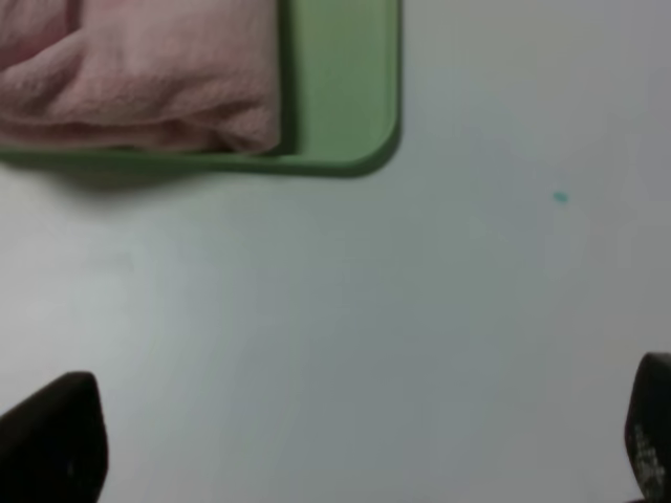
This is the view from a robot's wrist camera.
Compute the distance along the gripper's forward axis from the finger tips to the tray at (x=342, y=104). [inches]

~11.3 in

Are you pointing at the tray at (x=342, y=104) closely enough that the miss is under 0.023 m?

yes

